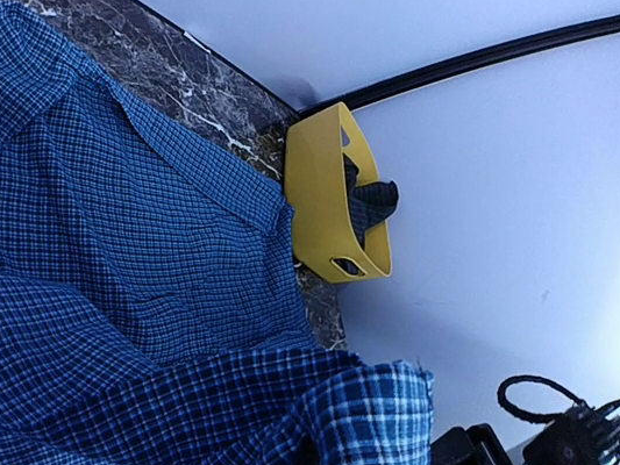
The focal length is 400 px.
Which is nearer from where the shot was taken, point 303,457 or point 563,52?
point 303,457

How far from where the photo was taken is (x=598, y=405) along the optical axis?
1.922 feet

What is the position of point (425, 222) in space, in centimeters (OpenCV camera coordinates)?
(23.2, -2.0, 78.2)

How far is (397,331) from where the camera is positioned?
78.0cm

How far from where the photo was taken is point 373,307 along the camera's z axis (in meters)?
0.807

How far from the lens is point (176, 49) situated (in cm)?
47.5

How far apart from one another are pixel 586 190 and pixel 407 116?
16.03 inches

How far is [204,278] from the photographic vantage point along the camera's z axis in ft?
1.363

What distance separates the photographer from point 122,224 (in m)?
0.329

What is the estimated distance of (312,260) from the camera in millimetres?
629

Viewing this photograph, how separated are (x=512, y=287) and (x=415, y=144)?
0.353 m

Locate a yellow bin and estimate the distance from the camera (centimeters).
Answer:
(316, 179), 61.6 centimeters

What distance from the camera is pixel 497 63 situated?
74.1 cm

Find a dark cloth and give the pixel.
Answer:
(372, 200)

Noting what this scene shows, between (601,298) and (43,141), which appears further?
(601,298)

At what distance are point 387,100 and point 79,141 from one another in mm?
693

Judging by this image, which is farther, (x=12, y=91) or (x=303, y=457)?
(x=12, y=91)

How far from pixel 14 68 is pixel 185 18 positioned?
331 mm

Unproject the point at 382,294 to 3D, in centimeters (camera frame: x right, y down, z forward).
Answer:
(14.8, 12.7, 80.3)
